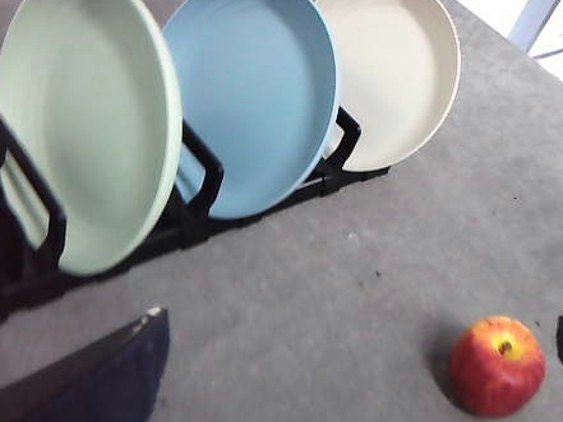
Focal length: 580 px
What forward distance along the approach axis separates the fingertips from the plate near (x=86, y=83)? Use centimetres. 31.5
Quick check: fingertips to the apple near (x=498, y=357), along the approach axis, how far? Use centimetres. 24.3
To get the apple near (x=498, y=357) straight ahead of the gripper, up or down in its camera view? down
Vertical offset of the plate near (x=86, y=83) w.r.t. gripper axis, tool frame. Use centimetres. up by 0.9
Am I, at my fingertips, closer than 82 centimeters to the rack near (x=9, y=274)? yes
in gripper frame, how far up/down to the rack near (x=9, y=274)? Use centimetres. down by 10.4
